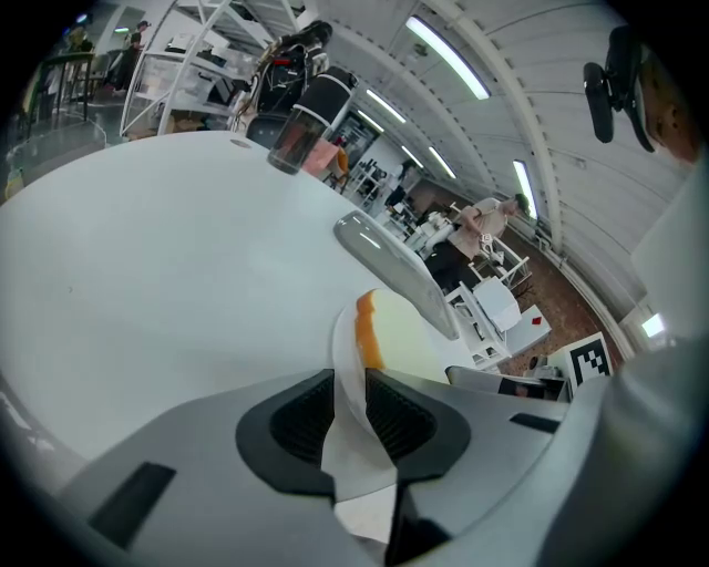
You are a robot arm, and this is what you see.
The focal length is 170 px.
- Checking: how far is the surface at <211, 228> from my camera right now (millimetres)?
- 125 millimetres
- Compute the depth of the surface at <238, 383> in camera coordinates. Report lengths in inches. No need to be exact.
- 3 inches
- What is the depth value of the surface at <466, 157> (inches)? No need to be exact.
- 125 inches
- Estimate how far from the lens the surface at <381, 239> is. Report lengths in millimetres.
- 441 millimetres
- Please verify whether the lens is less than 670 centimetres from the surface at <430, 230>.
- yes
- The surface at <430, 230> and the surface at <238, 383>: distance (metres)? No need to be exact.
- 3.65 metres
